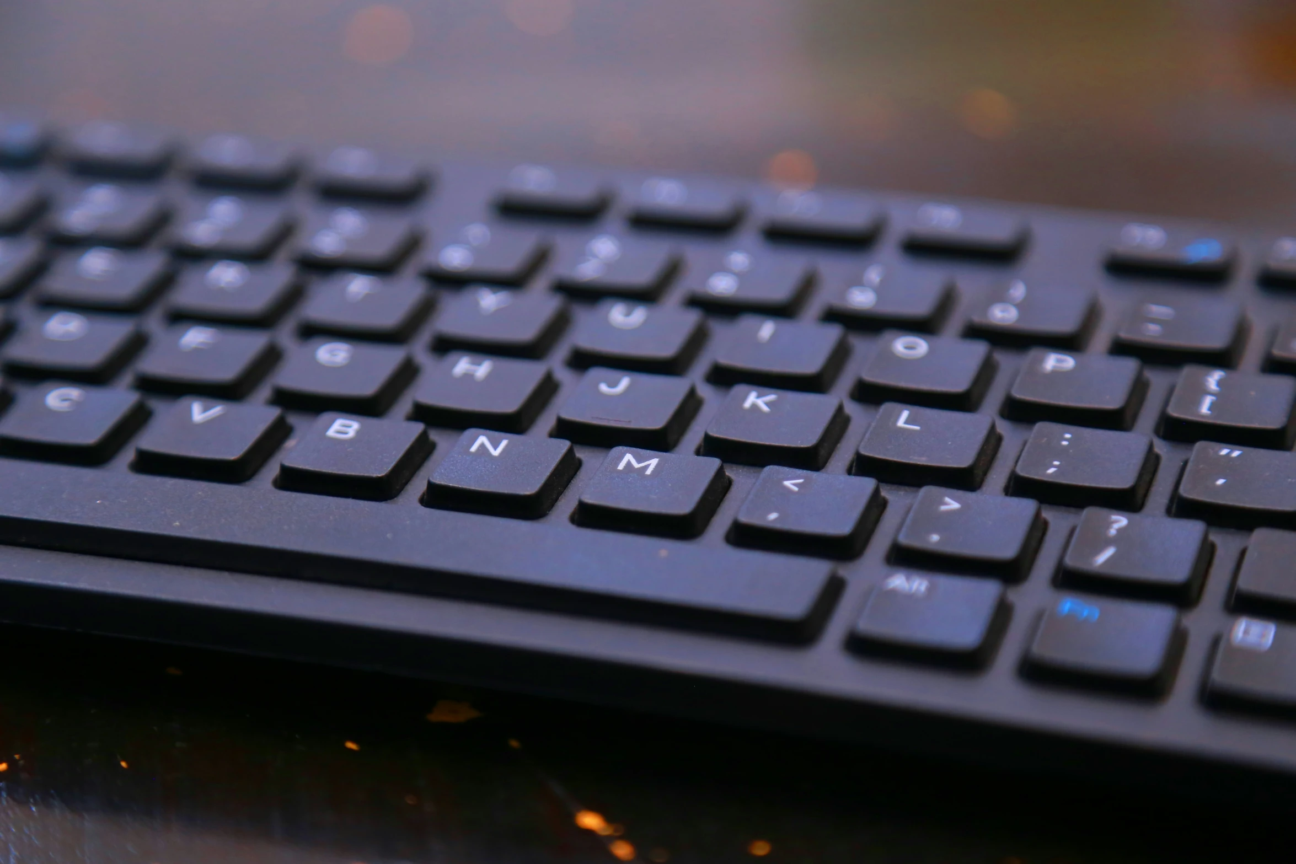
real length of the key cap at x=932, y=618 ... 16 millimeters.
the key cap at x=932, y=618 depth from viewpoint ... 193 millimeters.
